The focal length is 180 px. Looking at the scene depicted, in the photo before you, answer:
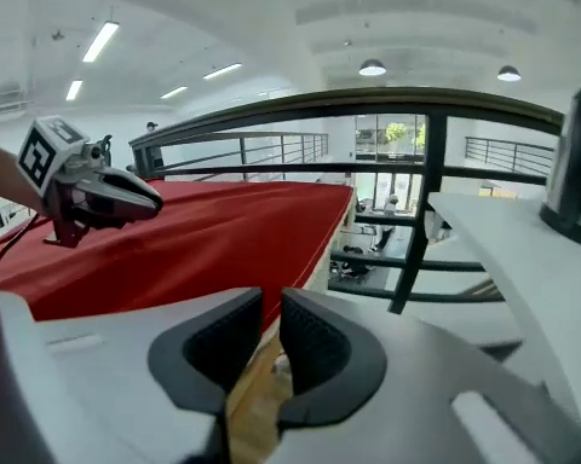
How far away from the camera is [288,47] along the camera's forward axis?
2538 millimetres

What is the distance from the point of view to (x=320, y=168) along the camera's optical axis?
0.583m

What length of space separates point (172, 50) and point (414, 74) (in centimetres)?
729.7

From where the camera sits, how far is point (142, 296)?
14.8cm

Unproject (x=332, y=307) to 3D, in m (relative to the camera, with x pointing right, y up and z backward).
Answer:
(0.021, -0.038, -0.091)

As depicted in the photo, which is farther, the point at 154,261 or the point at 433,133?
the point at 433,133

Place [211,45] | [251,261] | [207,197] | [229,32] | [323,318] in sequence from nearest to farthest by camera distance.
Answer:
[323,318] → [251,261] → [207,197] → [229,32] → [211,45]

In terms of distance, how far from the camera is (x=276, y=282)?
0.159 metres

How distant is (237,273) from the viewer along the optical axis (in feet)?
0.544

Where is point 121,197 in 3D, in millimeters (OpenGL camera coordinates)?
(-203, 34, -167)

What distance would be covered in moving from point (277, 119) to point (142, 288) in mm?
577

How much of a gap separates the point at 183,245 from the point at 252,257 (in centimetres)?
11.0

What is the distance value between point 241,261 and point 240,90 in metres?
6.413

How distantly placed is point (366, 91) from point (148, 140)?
1.088m

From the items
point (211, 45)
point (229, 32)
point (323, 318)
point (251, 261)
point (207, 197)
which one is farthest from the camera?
point (211, 45)

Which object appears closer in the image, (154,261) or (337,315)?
(337,315)

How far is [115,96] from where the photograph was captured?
3307 mm

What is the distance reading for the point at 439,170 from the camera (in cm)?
46.6

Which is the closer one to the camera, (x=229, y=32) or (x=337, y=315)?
(x=337, y=315)

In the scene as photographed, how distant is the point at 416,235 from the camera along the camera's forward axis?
0.580m

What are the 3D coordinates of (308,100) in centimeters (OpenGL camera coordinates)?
(6.1, 39.0, -46.6)

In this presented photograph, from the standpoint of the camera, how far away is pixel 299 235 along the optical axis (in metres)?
0.244

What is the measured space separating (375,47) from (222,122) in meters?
5.713
